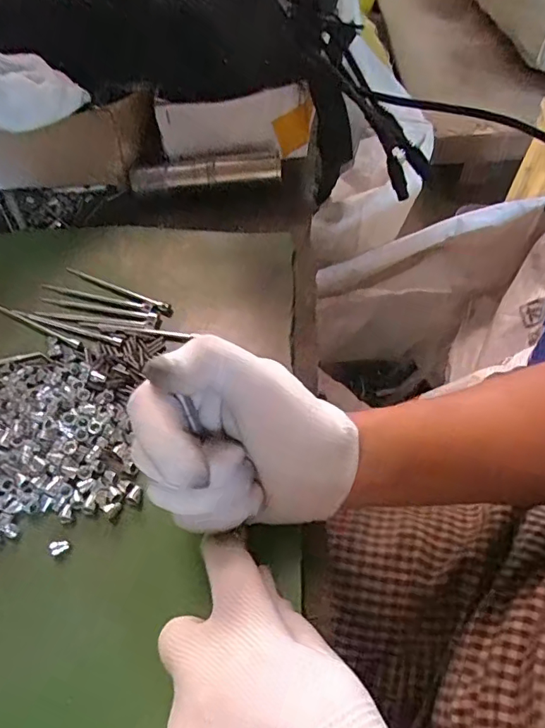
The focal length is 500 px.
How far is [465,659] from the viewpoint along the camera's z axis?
33.1cm

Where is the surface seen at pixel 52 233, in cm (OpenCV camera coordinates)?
(-17.2, -10.2, 39.1)

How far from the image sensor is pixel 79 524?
0.928 feet

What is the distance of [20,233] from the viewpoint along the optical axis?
39.6cm

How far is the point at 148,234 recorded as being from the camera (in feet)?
1.25

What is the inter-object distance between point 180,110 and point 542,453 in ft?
1.13

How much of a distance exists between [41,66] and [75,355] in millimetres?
199

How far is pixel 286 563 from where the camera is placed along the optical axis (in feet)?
0.88

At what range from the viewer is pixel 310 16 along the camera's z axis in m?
0.35

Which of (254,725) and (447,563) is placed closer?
(254,725)

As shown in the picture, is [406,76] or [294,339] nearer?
[294,339]

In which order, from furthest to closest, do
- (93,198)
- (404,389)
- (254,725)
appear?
(404,389), (93,198), (254,725)

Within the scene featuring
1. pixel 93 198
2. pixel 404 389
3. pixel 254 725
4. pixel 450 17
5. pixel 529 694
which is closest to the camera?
pixel 254 725

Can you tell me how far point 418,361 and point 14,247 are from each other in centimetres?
53.7

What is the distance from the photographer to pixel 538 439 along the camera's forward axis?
0.929 feet

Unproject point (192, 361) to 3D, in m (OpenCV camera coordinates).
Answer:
(-0.033, -0.001, 0.209)

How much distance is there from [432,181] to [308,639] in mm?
1060

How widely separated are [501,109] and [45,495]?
1249 millimetres

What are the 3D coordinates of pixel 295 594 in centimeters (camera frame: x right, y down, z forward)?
(1.2, 12.1, 26.4)

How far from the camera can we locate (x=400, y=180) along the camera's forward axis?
380 mm

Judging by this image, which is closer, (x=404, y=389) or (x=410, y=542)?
(x=410, y=542)

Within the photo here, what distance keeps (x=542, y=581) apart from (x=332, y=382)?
328mm

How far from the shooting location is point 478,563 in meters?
0.37
